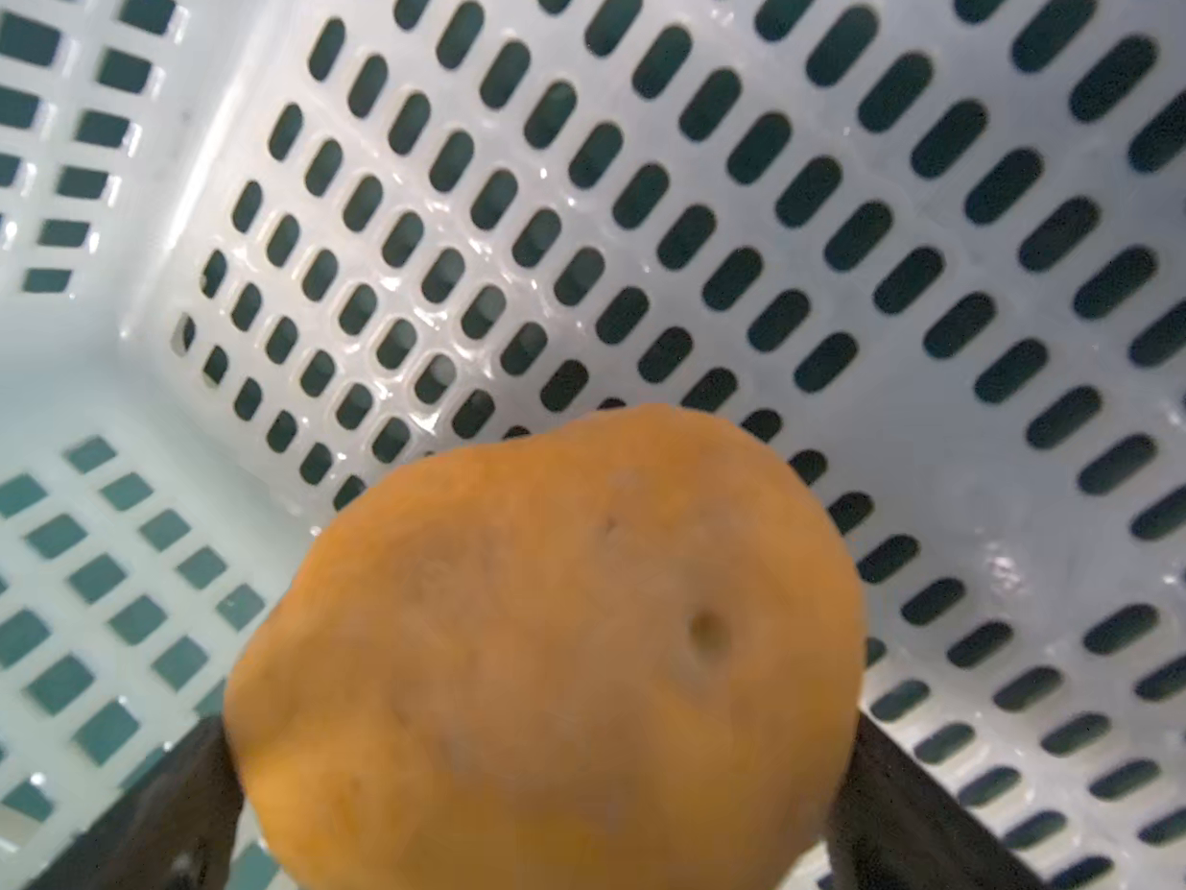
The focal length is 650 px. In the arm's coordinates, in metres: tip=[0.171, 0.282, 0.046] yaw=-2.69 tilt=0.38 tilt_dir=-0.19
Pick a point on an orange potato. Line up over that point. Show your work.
Orange potato: pixel (541, 688)
Going straight down, the gripper lands at: (516, 767)
Gap right in the image ~ 0.007 m
Gap up in the image ~ 0.024 m
Image right, in the arm's axes = (cos(yaw), sin(yaw)) = (cos(-2.69), sin(-2.69)) = (-0.900, -0.436)
Image up, in the arm's axes = (-sin(yaw), cos(yaw)) = (0.436, -0.900)
Move = gap right * image right + gap up * image up = 0.007 * (-0.900, -0.436) + 0.024 * (0.436, -0.900) = (0.004, -0.025) m
Target = tip + move = (0.171, 0.282) + (0.004, -0.025) = (0.175, 0.257) m
Length of the move = sqrt(0.004**2 + (-0.025)**2) = 0.025 m
Lined up before the move (within 0.02 m)? 0.025 >= 0.02, so no
